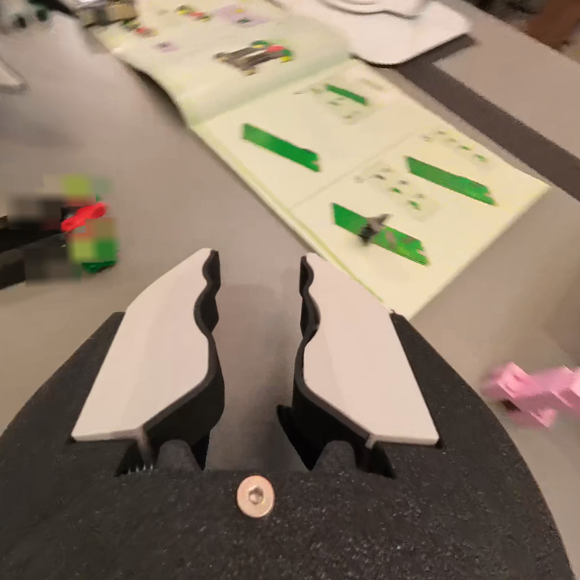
I need the actual distance from point <219, 118> to point <135, 412>, not the on-screen one. -> 22.8 centimeters.
I need the actual distance from point <202, 49> to point <419, 92>, not the on-screen one. -> 19.2 centimeters.
I need the actual distance from point <251, 100> to point <506, 55>, not the on-screen one. -> 28.6 centimeters.
Do you think point <135, 412> or point <186, 48> is closer to the camera? -> Point <135, 412>.
Point <506, 55> vs point <219, 118>: how much deeper into the scene is the first? -> 11.3 centimeters.
